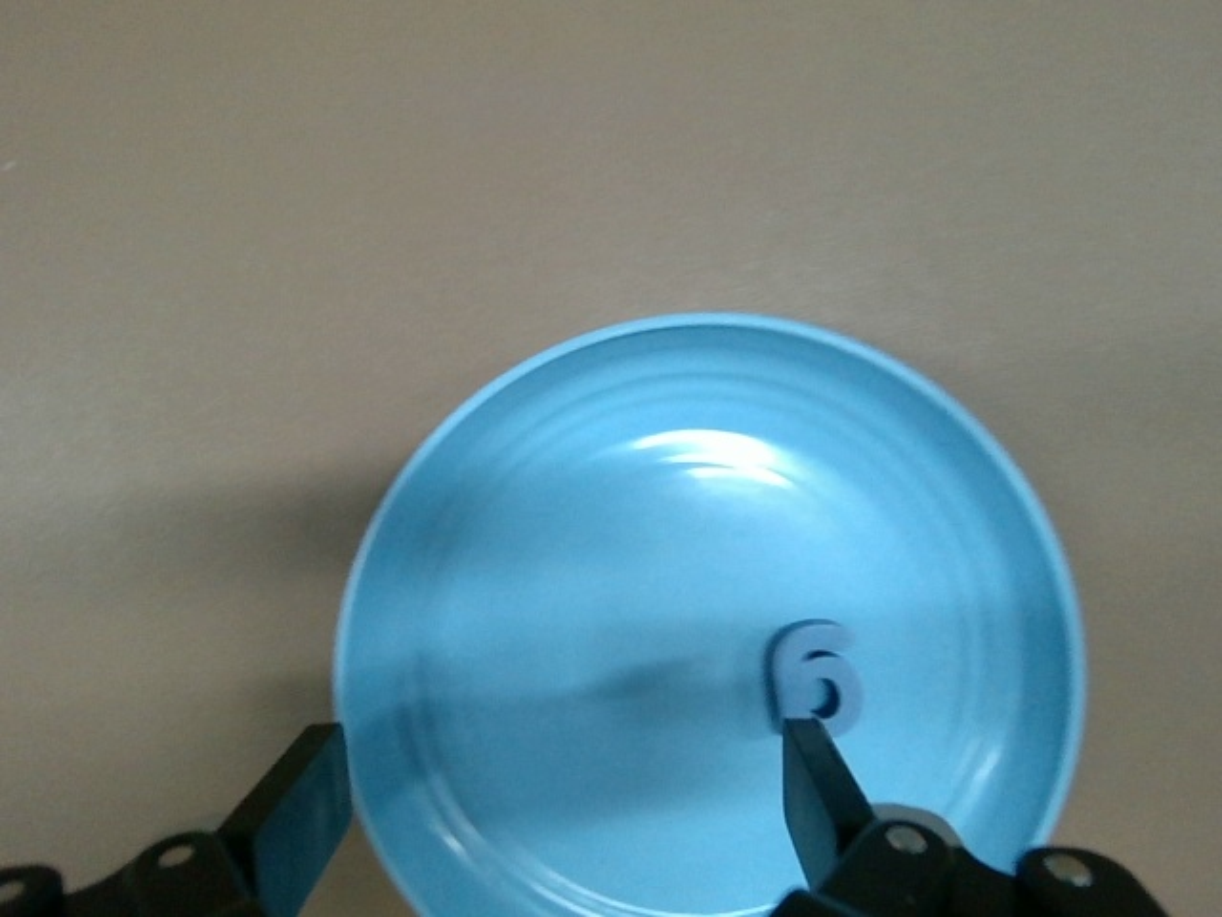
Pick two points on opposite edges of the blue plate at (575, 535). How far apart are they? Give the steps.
True size: about 19.2 cm
Edge pixels: (340, 616), (1077, 616)
Apparent size = 1077 - 340 = 737 px
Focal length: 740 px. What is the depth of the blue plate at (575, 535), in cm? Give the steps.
Distance = focal length * true size / apparent size = 740 * 19.2 / 737 = 19.3 cm
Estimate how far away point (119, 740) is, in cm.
21.8
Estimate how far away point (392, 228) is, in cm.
21.2
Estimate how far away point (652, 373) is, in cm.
20.1
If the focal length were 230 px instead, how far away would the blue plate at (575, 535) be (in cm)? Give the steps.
Distance = focal length * true size / apparent size = 230 * 19.2 / 737 = 6.0 cm
